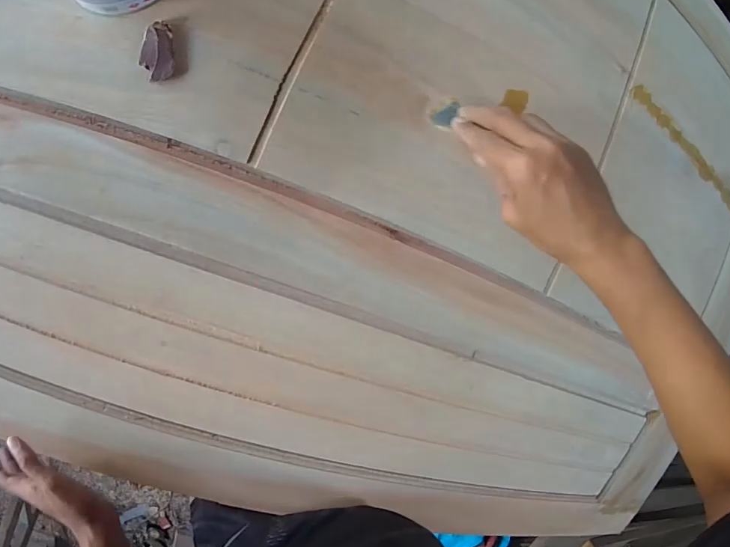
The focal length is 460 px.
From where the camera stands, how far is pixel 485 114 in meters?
0.35

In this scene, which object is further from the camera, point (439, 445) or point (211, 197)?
point (439, 445)

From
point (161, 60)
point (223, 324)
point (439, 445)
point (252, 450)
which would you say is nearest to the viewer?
point (161, 60)

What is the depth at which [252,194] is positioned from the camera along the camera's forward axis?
0.37 metres

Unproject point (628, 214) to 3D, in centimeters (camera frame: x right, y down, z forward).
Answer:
(31.4, -7.7, 48.4)

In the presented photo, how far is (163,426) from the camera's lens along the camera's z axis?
408 mm

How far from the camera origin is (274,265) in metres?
0.39

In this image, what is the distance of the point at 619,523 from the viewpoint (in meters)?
0.68

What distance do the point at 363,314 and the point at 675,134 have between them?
463 mm

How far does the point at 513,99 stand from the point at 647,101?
0.697 feet

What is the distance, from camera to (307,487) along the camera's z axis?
18.37 inches

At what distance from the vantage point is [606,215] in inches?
12.02

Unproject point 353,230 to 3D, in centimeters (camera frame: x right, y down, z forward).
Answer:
(-1.0, -3.8, 40.6)

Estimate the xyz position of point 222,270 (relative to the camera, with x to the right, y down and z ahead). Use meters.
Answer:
(-0.122, -0.004, 0.386)

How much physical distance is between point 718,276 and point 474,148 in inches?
21.14

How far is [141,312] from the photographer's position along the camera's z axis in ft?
1.22

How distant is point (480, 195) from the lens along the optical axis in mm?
431

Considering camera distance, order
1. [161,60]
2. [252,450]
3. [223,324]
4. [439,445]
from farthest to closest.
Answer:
[439,445] > [252,450] > [223,324] > [161,60]

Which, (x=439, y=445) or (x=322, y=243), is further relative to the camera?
(x=439, y=445)

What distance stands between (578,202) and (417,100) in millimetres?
169

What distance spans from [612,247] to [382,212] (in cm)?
20.1

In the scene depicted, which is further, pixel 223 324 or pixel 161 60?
pixel 223 324

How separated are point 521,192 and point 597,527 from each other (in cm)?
68.3
